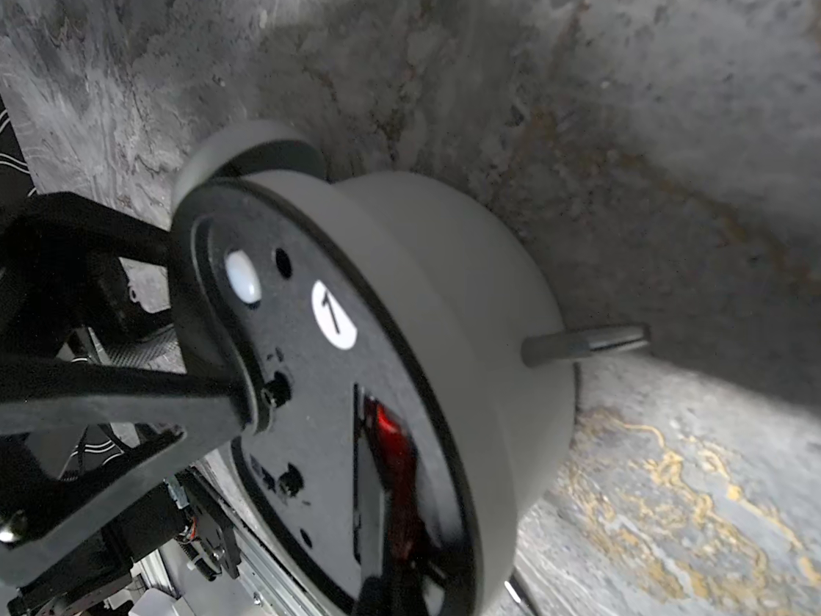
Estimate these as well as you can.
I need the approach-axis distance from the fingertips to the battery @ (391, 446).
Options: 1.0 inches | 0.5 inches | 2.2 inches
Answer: 0.5 inches
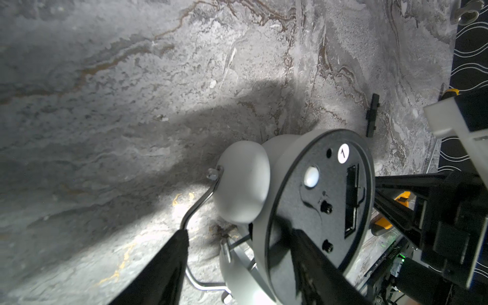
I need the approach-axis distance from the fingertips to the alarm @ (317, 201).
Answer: 0.8 inches.
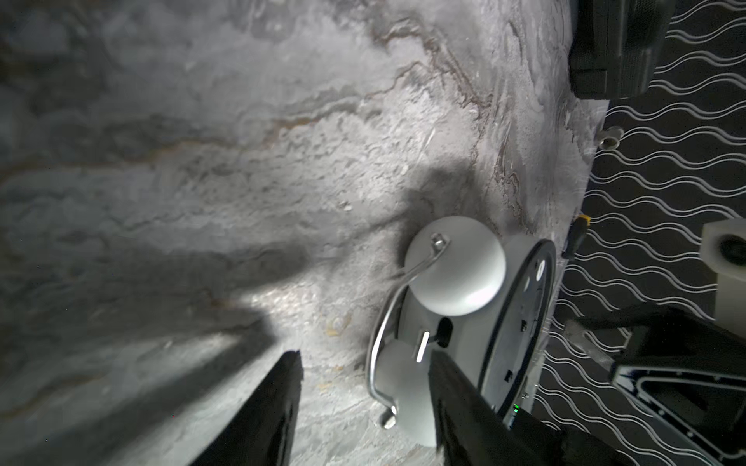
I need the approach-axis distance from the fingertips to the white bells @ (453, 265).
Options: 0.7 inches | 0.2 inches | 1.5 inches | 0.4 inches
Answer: 1.5 inches
